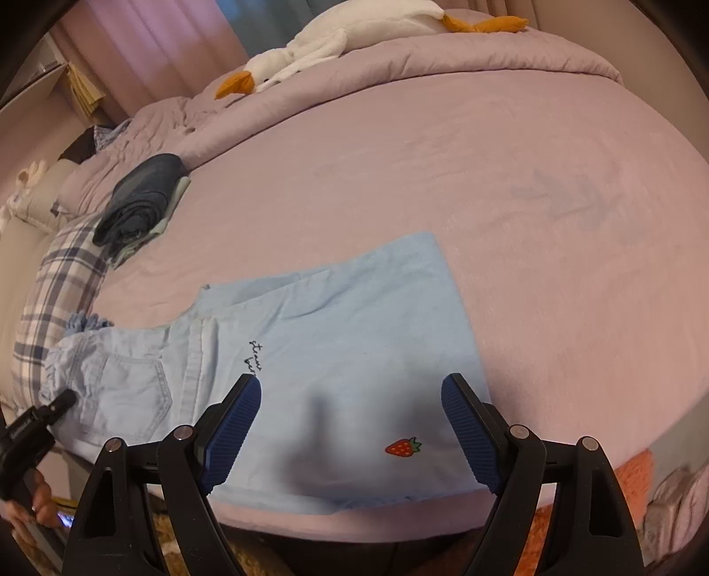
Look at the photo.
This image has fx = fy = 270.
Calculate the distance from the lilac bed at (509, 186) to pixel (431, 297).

15.4 cm.

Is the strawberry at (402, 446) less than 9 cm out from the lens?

No.

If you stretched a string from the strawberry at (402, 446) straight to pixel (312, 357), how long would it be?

9.3 cm.

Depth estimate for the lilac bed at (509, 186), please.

22.4 cm.

